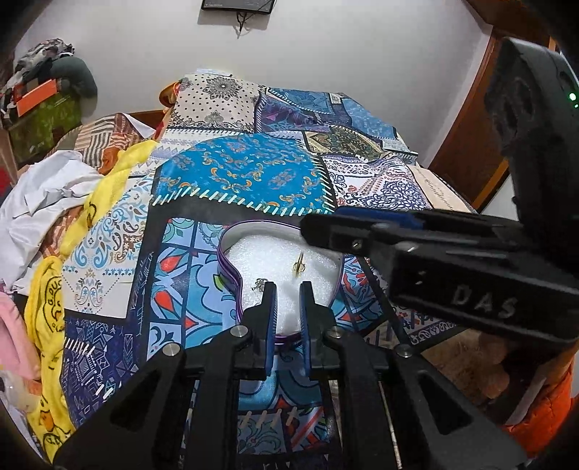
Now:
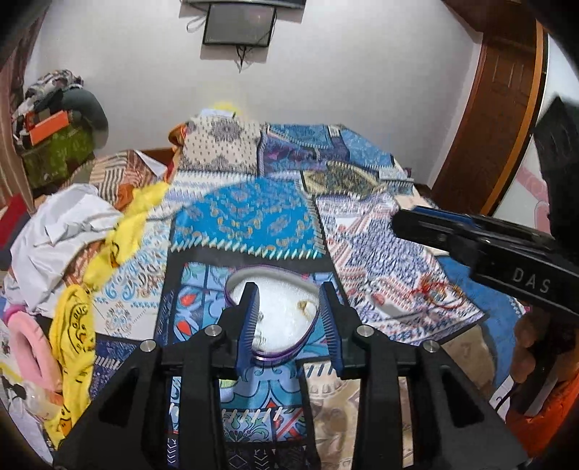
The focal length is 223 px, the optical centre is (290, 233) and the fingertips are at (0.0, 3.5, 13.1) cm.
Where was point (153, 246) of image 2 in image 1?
[132, 200]
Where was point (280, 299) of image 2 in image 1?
[288, 262]
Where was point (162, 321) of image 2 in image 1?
[137, 292]
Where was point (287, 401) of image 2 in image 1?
[302, 398]
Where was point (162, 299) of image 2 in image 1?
[138, 264]
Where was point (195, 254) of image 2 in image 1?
[182, 207]
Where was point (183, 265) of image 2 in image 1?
[166, 220]
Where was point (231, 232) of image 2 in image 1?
[226, 183]
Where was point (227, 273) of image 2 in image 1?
[220, 230]
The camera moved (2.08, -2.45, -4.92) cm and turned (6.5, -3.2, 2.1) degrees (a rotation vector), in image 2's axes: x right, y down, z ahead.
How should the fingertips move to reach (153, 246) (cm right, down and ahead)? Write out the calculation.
In image 1: (132, 200)
Lens distortion: too large to triangulate
Estimated depth ≈ 25.7 cm
Right of the camera ≈ -18.2 cm
Down from the camera ≈ 1.8 cm
From the fingertips = (right, down, depth) - fingertips = (-18.2, 1.8, 25.7) - (0.0, 3.5, 13.1) = (-18.2, -1.7, 12.6) cm
If I closed now, would that point be between the fingertips? no
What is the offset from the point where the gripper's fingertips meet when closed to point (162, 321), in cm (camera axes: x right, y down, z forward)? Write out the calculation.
In image 1: (137, 292)
Lens distortion: too large to triangulate
Estimated depth ≈ 19.9 cm
Right of the camera ≈ -13.8 cm
Down from the camera ≈ 9.6 cm
From the fingertips = (right, down, depth) - fingertips = (-13.8, 9.6, 19.9) - (0.0, 3.5, 13.1) = (-13.8, 6.1, 6.8) cm
If I closed now, would that point be between the fingertips? no
